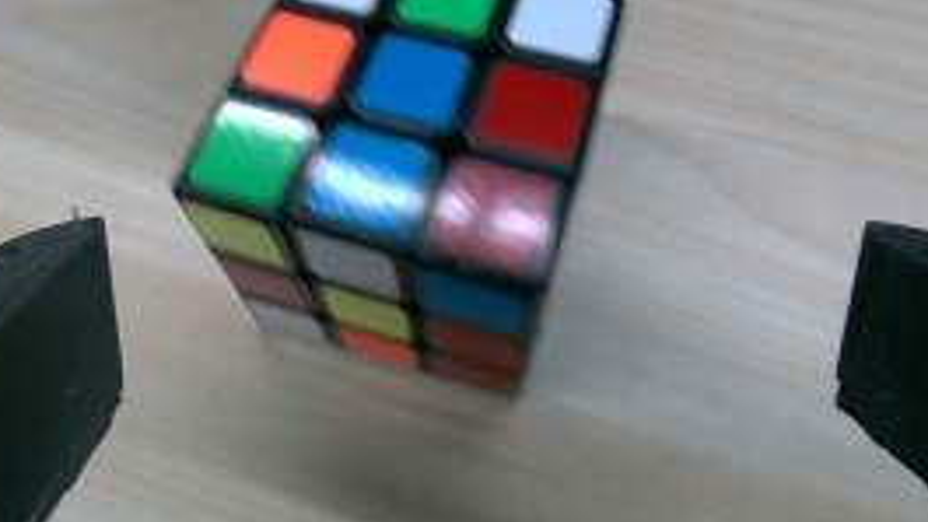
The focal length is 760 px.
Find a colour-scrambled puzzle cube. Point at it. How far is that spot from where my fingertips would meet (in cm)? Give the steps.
Where the fingertips would meet: at (468, 236), depth ≈ 11.2 cm
Colour-scrambled puzzle cube: at (379, 173), depth ≈ 11.0 cm
Ahead = object depth − fingertip depth = 11.0 − 11.2 = -0.2 cm
Right of the fingertips ≈ -1.3 cm
Down from the fingertips ≈ -0.9 cm
Total distance = √(ahead² + right² + down²) = √((-0.2)² + (-1.3)² + (-0.9)²) = 1.6 cm
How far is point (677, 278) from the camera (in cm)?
16.0
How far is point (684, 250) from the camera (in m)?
0.163
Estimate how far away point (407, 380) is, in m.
0.152
